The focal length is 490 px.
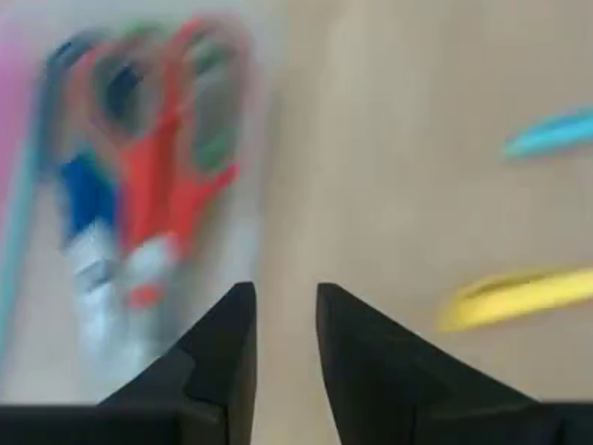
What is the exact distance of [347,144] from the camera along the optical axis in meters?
0.22

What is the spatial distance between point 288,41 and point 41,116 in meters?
0.12

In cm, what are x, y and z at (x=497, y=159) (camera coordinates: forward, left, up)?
(21.9, -8.5, 2.7)

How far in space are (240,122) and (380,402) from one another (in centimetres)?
14.4

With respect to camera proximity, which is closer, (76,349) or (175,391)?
(175,391)

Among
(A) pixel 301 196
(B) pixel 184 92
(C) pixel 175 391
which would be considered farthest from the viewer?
(A) pixel 301 196

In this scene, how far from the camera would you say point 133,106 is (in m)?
0.20

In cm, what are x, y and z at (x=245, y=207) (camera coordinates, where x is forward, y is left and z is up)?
(22.0, 2.4, 0.7)

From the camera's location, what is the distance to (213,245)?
21.6 centimetres

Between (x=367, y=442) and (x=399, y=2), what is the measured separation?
0.21 m

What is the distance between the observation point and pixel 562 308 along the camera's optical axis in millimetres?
206

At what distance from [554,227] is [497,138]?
4.4cm

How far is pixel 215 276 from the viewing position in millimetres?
213

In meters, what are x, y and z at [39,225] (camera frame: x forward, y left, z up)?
(0.219, 0.121, -0.001)

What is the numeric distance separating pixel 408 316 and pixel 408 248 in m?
0.03

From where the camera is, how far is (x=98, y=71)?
19.8 centimetres

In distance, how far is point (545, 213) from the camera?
8.40 inches

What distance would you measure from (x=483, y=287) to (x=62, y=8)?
220 millimetres

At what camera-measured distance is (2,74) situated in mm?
215

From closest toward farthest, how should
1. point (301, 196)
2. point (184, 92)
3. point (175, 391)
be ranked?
point (175, 391)
point (184, 92)
point (301, 196)

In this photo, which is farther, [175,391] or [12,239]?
[12,239]

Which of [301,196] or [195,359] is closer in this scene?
[195,359]

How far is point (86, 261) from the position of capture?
0.686ft
